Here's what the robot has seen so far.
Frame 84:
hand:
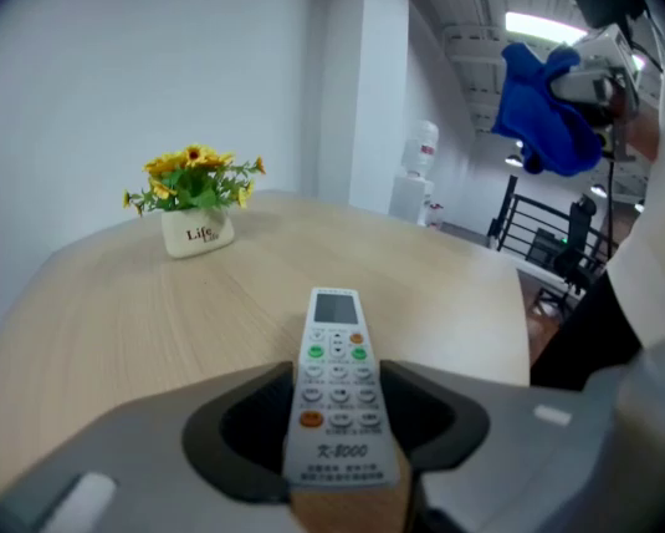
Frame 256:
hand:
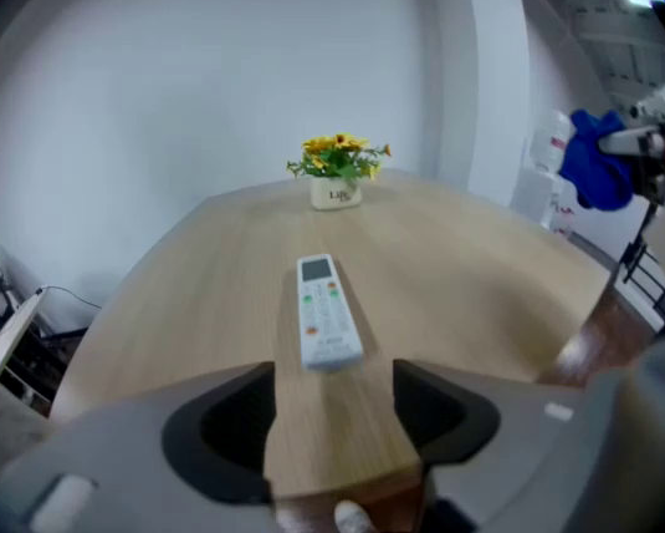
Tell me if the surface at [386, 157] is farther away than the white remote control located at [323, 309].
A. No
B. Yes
B. Yes
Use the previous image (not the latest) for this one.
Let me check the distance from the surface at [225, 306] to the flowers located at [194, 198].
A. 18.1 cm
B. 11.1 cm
A. 18.1 cm
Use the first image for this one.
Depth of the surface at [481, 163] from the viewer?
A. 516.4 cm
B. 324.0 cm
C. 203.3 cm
B. 324.0 cm
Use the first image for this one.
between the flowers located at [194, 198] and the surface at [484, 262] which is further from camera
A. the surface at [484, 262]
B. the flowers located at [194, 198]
A. the surface at [484, 262]
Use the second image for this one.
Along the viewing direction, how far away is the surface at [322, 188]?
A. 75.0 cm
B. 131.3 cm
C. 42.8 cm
C. 42.8 cm
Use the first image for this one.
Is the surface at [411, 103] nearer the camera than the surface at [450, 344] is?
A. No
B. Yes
A. No
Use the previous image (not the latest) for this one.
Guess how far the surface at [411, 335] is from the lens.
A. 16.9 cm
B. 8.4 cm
A. 16.9 cm
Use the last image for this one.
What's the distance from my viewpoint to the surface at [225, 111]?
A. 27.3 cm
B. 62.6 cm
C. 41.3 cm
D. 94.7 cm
B. 62.6 cm
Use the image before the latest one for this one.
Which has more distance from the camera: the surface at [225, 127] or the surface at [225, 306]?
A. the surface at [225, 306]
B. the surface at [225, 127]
B. the surface at [225, 127]
